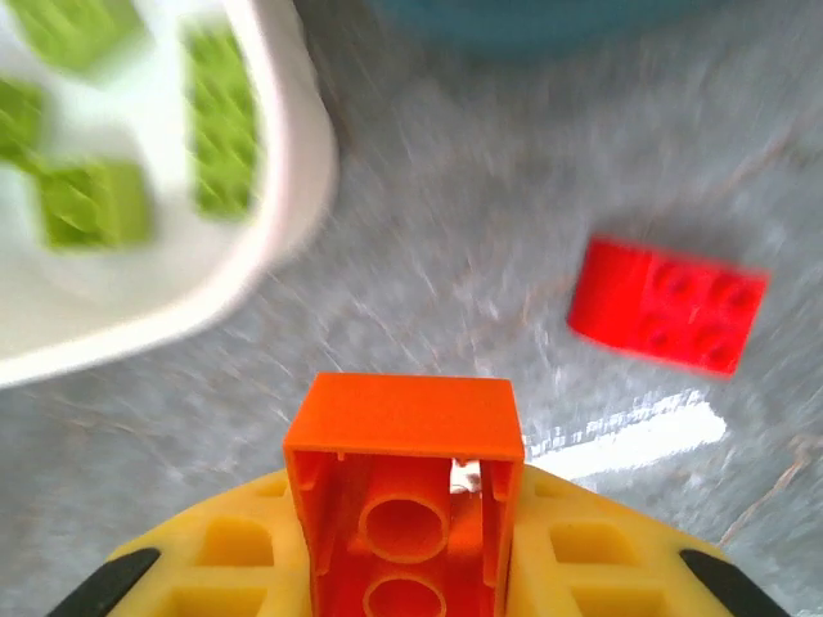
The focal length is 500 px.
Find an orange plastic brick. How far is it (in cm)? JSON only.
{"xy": [401, 546], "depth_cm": 7.7}
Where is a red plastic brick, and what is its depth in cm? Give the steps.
Position in the image: (670, 307)
Opposite edges: (653, 357), (679, 254)
Size in the image = sqrt((679 - 653)^2 + (357 - 254)^2) = 106 px
Actual size ≈ 3.1 cm
Distance from the camera = focal length * actual size / size in the image = 500 * 3.1 / 106 = 14.6 cm
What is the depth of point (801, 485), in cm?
16.6
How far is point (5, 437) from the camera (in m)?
0.238
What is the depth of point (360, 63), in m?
0.168
